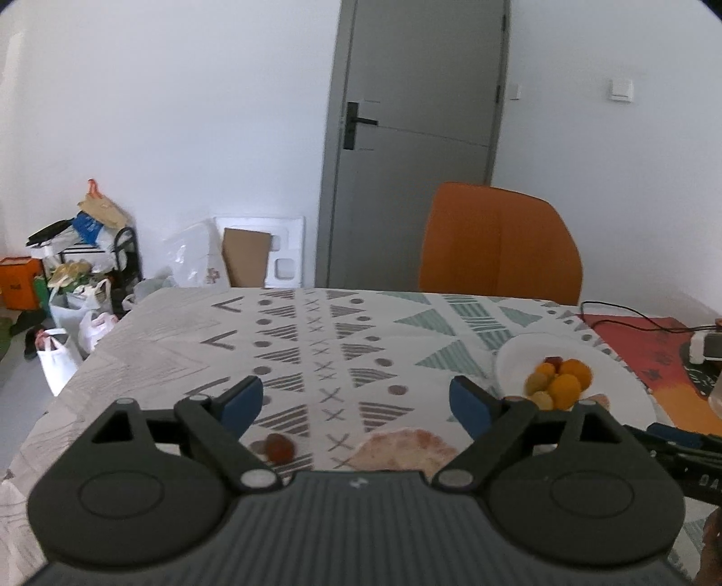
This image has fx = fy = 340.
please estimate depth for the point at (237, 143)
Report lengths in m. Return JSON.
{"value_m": 1.41}
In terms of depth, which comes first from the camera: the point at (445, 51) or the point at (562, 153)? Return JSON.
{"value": "point at (562, 153)"}
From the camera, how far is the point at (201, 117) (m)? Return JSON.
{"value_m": 1.32}
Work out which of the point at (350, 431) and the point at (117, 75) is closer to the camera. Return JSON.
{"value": "point at (350, 431)"}
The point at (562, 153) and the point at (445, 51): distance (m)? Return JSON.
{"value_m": 0.80}
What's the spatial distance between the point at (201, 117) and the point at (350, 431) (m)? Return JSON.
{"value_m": 1.63}
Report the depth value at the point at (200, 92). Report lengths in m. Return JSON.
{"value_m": 1.25}
